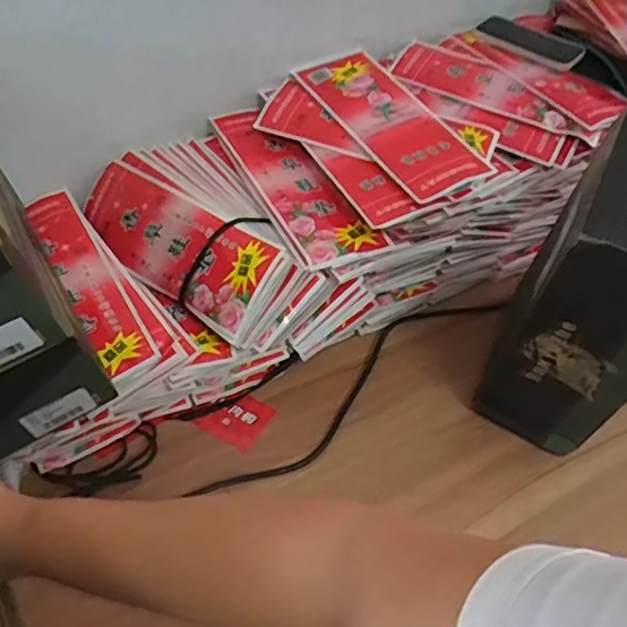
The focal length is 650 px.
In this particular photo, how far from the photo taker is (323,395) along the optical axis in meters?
0.81

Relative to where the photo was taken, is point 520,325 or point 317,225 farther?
point 317,225

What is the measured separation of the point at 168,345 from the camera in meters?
0.72

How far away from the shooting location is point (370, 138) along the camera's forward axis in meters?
0.82

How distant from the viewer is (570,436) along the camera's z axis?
77.4cm

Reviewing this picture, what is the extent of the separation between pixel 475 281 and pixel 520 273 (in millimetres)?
76

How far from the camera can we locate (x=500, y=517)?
76.3 cm

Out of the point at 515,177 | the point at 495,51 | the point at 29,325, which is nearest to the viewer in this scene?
the point at 29,325

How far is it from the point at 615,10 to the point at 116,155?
0.80 metres

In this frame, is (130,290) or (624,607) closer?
(624,607)

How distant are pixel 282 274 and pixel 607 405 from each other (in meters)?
0.39

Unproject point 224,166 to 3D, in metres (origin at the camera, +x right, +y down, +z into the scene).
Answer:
(-0.116, -0.191, 0.848)

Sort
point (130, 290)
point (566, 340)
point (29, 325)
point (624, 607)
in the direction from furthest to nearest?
point (130, 290)
point (566, 340)
point (29, 325)
point (624, 607)

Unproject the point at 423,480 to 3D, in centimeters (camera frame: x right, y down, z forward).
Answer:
(12.9, 19.5, 75.9)

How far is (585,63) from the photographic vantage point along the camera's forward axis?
97.0 cm

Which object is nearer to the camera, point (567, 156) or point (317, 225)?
point (317, 225)

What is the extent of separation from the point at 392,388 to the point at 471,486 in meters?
0.15

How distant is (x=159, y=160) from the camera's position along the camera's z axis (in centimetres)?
85.8

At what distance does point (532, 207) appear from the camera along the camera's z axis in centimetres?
90.4

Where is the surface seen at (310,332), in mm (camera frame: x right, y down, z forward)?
(-4, 24, 822)

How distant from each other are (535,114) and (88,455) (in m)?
0.70

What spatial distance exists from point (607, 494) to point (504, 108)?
0.51 m

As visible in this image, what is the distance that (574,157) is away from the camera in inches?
35.75
